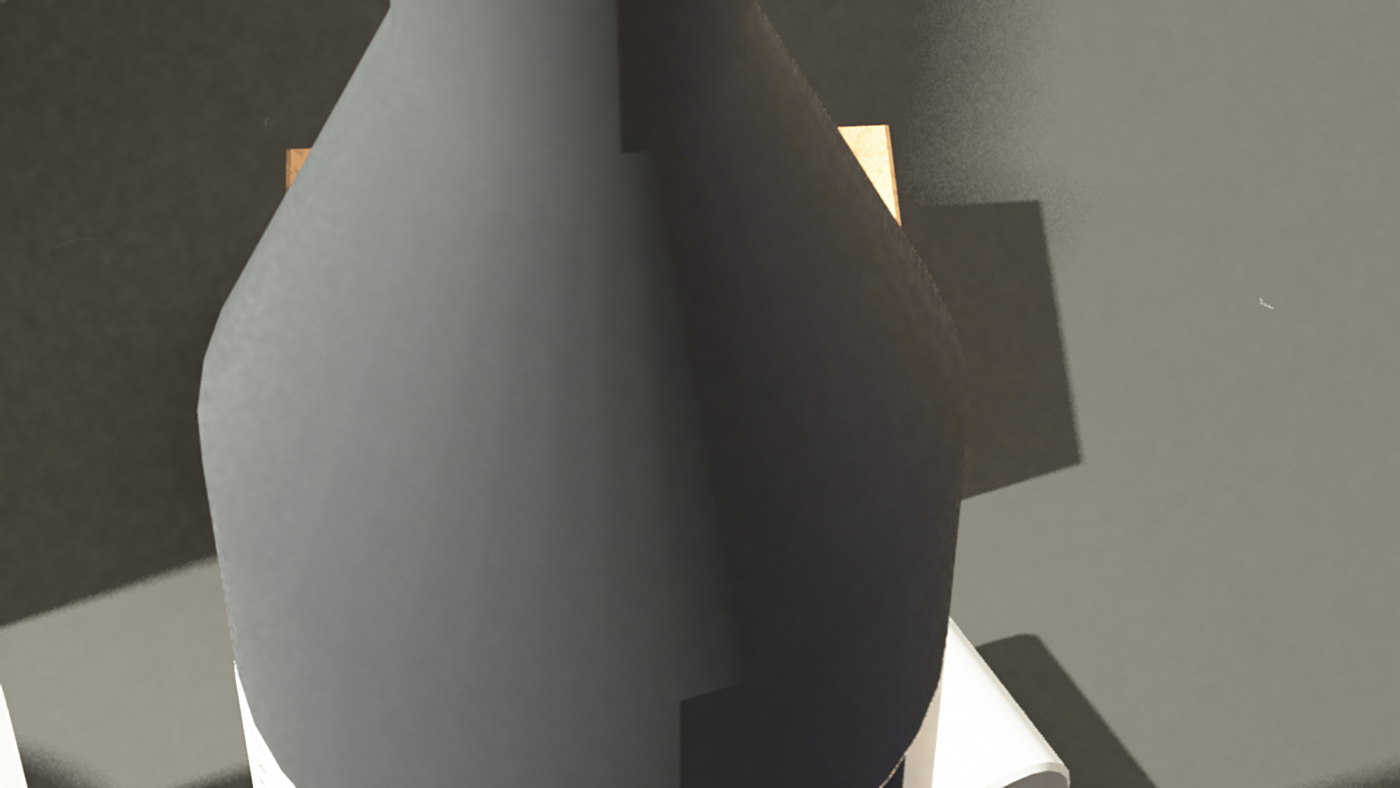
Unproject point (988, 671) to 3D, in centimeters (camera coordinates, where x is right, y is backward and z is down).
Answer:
(4.3, -54.1, 4.1)

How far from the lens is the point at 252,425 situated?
346 millimetres

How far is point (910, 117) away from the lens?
64.0cm

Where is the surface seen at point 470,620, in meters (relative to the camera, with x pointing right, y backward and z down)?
(-0.021, -0.335, 0.021)

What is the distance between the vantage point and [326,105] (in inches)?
25.24

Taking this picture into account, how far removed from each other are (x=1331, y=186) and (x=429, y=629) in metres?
0.327

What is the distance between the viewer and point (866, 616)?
0.347 metres

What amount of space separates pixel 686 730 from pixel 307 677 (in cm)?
3.8

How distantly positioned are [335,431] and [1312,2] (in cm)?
36.1

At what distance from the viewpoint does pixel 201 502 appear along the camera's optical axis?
1.924 ft

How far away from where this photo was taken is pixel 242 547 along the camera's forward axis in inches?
13.76

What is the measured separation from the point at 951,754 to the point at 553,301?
0.222 m

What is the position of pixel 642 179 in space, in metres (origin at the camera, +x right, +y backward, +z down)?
(-0.005, -0.315, -0.018)

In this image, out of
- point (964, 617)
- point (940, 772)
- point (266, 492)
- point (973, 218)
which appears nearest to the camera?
point (266, 492)

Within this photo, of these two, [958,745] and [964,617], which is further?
[964,617]

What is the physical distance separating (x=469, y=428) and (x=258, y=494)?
0.097 feet

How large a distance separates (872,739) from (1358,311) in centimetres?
26.8

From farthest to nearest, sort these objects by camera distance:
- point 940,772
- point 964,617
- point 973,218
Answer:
point 973,218
point 964,617
point 940,772

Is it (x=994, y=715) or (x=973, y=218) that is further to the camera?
(x=973, y=218)

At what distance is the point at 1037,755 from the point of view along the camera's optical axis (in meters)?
0.529

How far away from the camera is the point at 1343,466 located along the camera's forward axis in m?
0.592

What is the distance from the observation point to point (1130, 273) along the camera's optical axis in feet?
2.027
